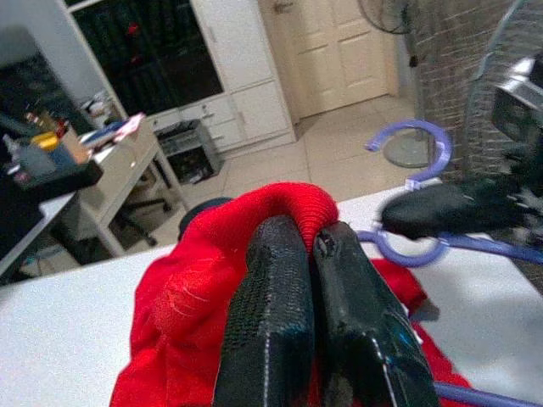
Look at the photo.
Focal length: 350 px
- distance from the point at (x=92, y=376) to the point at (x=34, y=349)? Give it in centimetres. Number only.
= 13
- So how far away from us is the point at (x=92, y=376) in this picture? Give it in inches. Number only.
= 14
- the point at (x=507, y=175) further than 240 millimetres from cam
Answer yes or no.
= no
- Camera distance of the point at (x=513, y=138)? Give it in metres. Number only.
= 0.19
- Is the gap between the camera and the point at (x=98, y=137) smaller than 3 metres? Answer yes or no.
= yes
